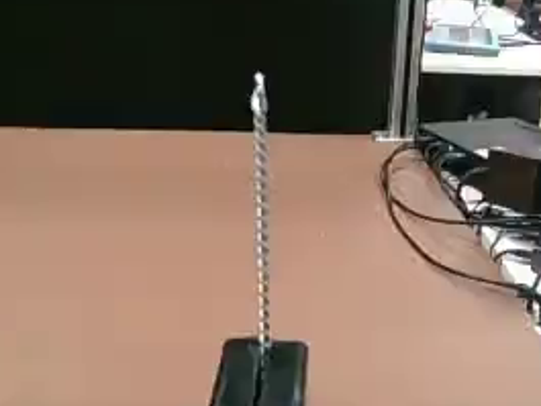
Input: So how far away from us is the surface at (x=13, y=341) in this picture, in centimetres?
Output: Maybe 73.3 cm.
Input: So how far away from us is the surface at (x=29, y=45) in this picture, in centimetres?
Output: Maybe 127.5 cm.
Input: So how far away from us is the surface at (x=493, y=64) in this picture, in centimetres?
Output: Maybe 199.6 cm.
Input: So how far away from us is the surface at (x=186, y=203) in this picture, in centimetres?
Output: Maybe 104.5 cm.
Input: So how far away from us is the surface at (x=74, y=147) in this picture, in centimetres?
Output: Maybe 123.3 cm.
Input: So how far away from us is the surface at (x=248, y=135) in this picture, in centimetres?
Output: Maybe 133.2 cm.
